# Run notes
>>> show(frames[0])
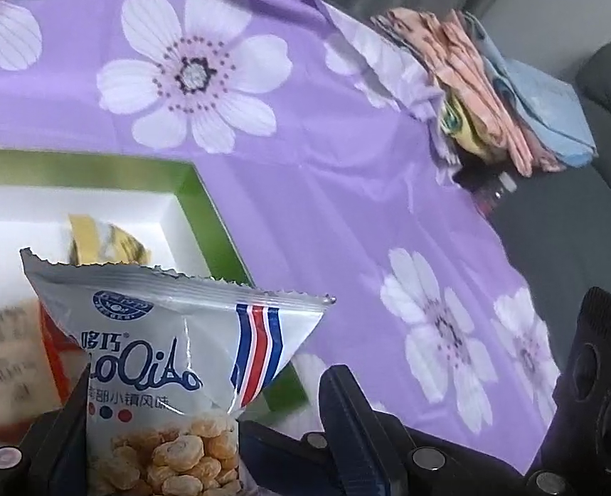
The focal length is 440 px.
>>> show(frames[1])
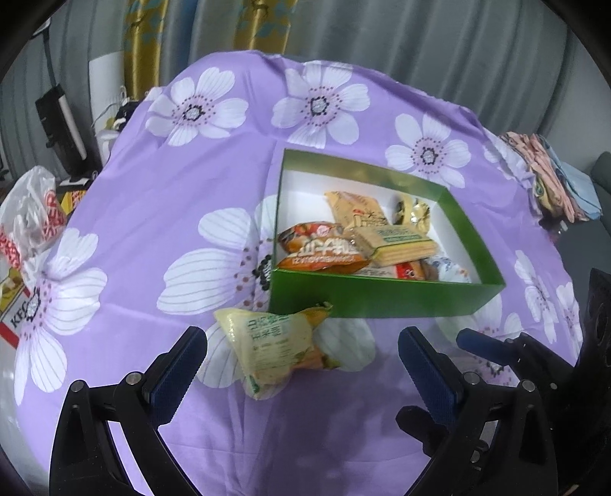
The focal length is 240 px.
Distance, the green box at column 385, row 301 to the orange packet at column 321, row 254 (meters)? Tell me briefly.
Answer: roughly 0.073 meters
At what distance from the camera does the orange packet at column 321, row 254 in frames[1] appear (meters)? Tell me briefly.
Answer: I'd say 0.200 meters.
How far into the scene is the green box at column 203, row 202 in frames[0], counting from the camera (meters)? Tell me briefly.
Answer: I'd estimate 0.308 meters.
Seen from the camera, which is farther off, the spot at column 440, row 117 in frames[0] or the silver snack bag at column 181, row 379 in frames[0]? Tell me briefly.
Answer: The spot at column 440, row 117 in frames[0] sits farther back.
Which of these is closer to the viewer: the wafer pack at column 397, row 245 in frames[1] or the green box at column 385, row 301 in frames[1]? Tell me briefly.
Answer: The closer one is the green box.
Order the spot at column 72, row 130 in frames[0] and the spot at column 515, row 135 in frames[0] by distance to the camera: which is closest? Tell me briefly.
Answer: The spot at column 72, row 130 in frames[0] is closest.
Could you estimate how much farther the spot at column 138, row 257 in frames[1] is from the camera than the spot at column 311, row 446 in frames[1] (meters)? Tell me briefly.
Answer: I'd say 0.071 meters.
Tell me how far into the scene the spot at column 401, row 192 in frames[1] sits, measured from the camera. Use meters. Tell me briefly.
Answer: Approximately 0.334 meters.
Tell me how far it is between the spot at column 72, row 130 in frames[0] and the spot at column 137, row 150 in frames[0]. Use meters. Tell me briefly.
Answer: Roughly 0.070 meters.
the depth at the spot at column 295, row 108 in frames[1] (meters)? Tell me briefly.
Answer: The camera is 0.434 meters from the spot at column 295, row 108 in frames[1].
